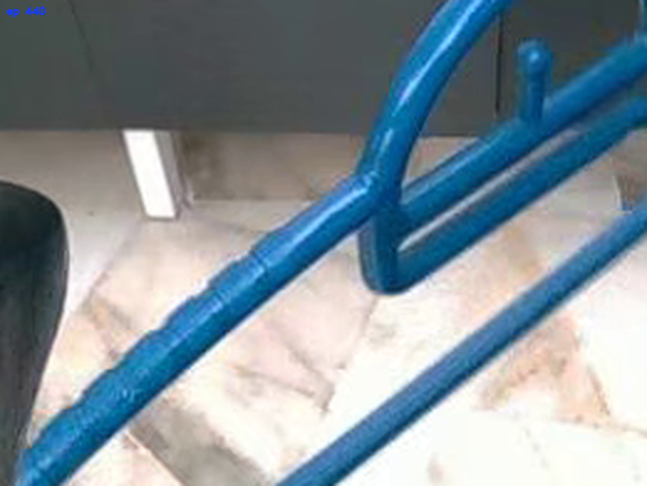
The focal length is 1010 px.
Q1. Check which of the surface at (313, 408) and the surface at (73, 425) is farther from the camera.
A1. The surface at (313, 408)

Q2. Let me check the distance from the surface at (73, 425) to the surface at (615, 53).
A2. 0.144m

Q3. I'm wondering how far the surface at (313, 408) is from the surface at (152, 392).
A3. 0.874m

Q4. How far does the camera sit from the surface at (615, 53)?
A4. 0.229m

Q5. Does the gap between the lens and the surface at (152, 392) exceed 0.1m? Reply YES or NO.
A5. YES

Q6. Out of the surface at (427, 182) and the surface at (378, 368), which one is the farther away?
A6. The surface at (378, 368)

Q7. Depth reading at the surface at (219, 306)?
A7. 0.180m

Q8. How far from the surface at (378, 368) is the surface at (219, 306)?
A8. 0.898m

